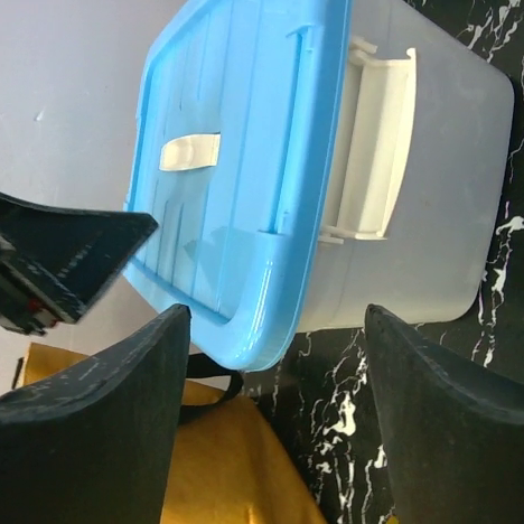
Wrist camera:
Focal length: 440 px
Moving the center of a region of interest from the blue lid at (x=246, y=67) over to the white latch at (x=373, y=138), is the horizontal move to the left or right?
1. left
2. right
2
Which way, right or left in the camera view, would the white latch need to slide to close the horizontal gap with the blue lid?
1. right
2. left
2
